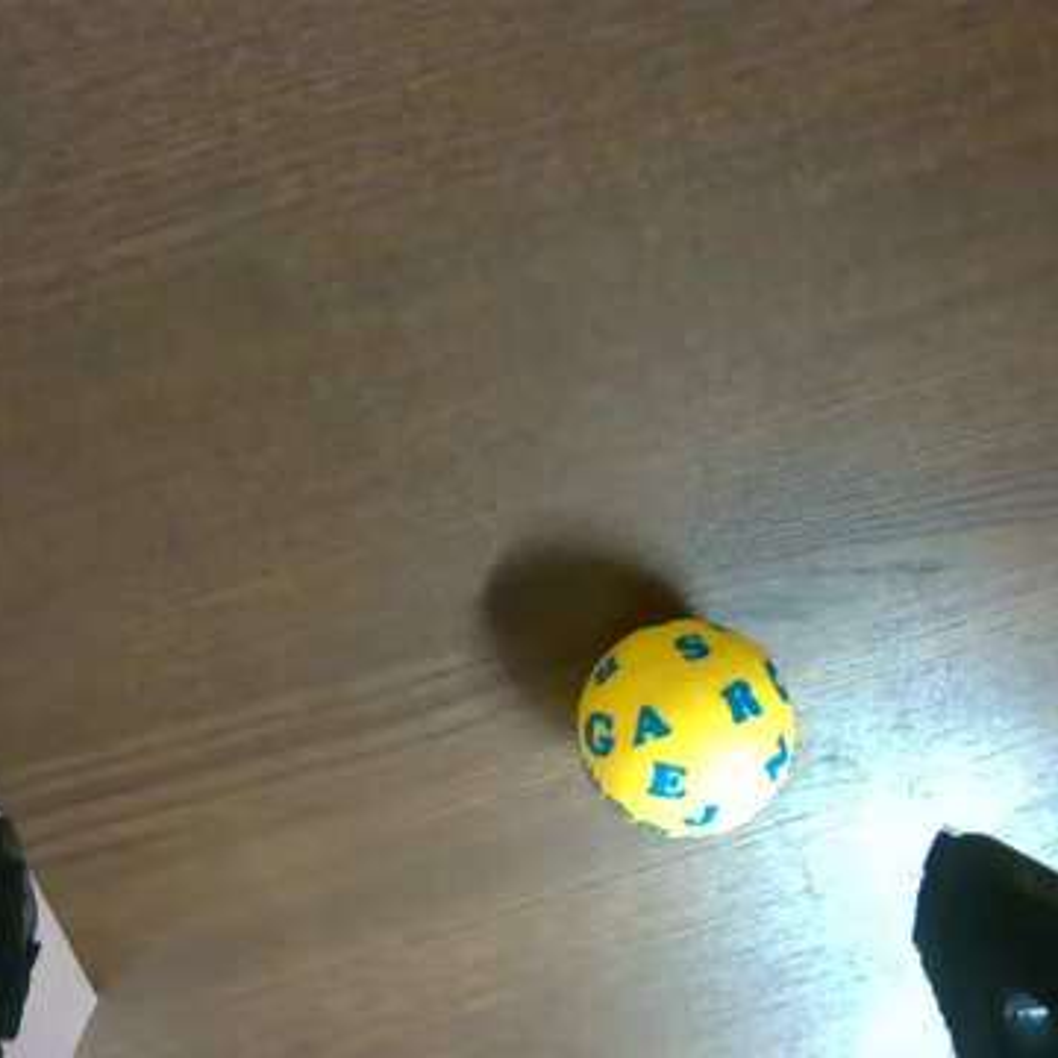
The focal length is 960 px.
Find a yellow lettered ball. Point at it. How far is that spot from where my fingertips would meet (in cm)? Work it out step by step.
Where the fingertips would meet: pixel (486, 875), depth ~ 9.5 cm
Yellow lettered ball: pixel (689, 718), depth ~ 26.6 cm
Ahead = object depth - fingertip depth = 26.6 - 9.5 = 17.1 cm
Right of the fingertips ~ 5.6 cm
Down from the fingertips ~ 1.9 cm
Straight-line distance = sqrt(ahead**2 + right**2 + down**2) = sqrt(17.1**2 + 5.6**2 + 1.9**2) = 18.1 cm
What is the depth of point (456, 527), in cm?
31.2
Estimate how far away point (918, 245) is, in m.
0.313
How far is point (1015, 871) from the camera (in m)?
0.082
